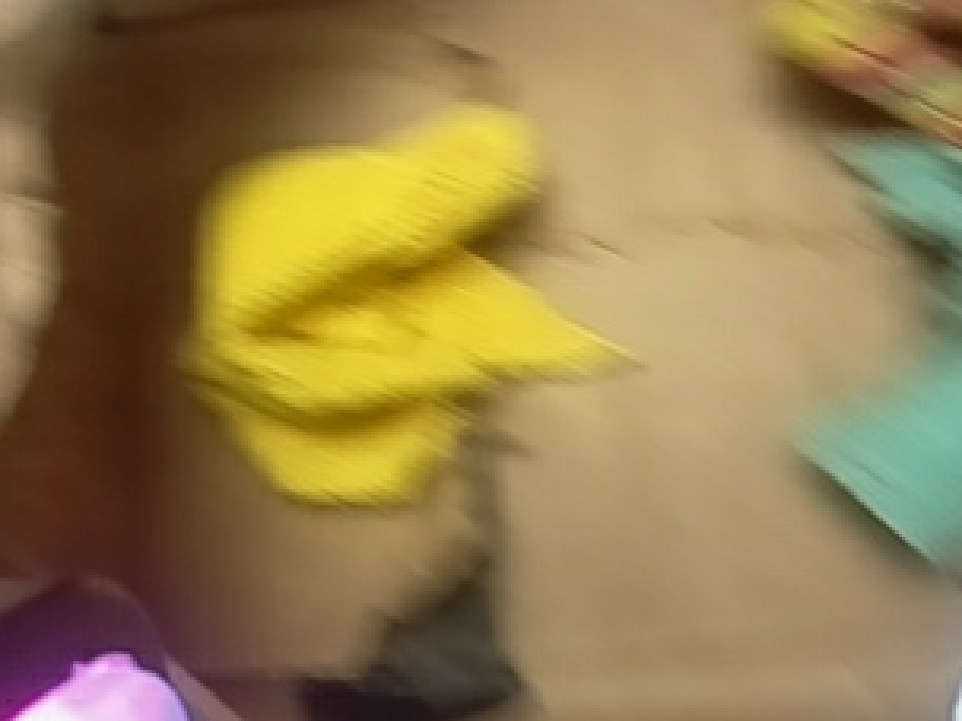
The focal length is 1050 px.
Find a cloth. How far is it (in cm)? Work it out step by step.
Pixel: (347, 338)
Endpoints: (318, 150), (443, 459)
Span in the image = √((443 - 318)² + (459 - 150)²) = 333 px
True span ≈ 7.0 cm
Distance = focal length × true span / span in the image = 1050 × 7.0 / 333 = 22.1 cm
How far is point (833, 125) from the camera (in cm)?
23.9
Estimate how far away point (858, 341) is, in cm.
23.0
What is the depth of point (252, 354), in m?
0.199
